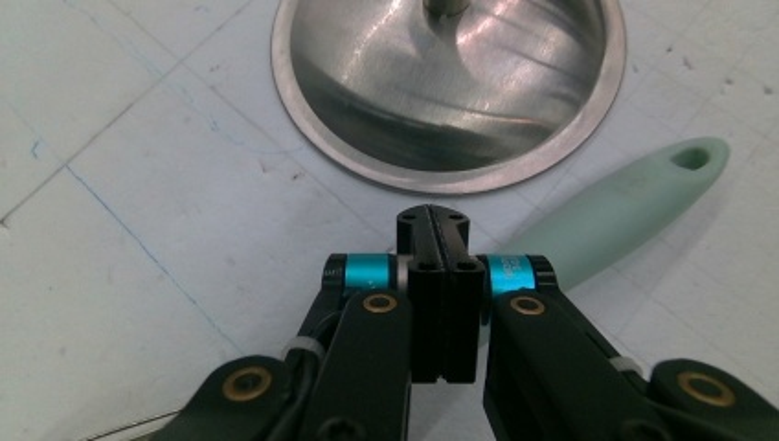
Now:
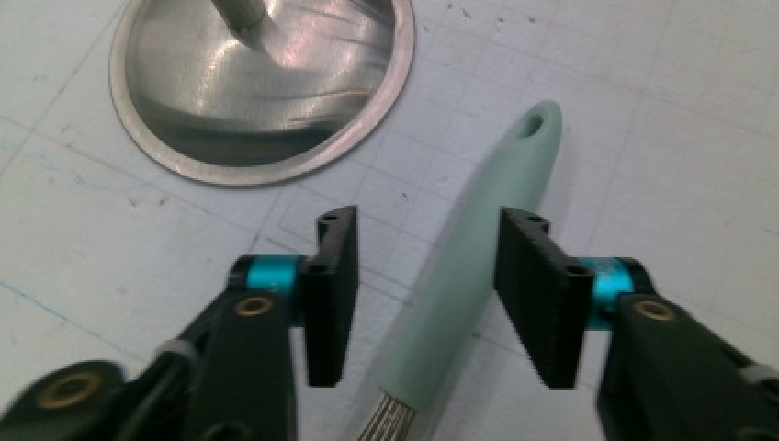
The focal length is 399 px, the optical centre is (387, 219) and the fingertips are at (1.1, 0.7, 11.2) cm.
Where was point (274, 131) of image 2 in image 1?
[425, 133]
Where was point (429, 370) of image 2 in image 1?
out of view
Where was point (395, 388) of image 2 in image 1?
out of view
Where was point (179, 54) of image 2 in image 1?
[347, 28]
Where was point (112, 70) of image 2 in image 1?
[278, 21]
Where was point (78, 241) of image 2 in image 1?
[198, 192]
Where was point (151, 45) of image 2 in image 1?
[322, 9]
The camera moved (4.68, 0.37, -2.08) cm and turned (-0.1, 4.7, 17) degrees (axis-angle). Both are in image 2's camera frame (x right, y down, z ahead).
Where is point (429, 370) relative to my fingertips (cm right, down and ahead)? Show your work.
Match in image 1: out of view, so can't triangulate
Depth by eye ≈ 13.6 cm
Right of the camera = (x - centre x) × depth / focal length = (429 - 387) × 13.6 / 399 = 1.4 cm
Down from the camera = (y - centre y) × depth / focal length = (370 - 219) × 13.6 / 399 = 5.1 cm
From the fingertips = (right, down, depth) - fingertips = (1.4, 5.1, 13.6) - (1.1, 0.7, 11.2) = (0.3, 4.4, 2.4) cm
Would the fingertips close on that exact spot? no
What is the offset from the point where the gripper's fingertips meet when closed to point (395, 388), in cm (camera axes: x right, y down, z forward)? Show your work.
Match in image 1: out of view, so can't triangulate
Depth by eye ≈ 13.5 cm
Right of the camera = (x - centre x) × depth / focal length = (395 - 387) × 13.5 / 399 = 0.3 cm
Down from the camera = (y - centre y) × depth / focal length = (388 - 219) × 13.5 / 399 = 5.7 cm
From the fingertips = (right, down, depth) - fingertips = (0.3, 5.7, 13.5) - (1.1, 0.7, 11.2) = (-0.8, 5.0, 2.3) cm
Would the fingertips close on that exact spot? no
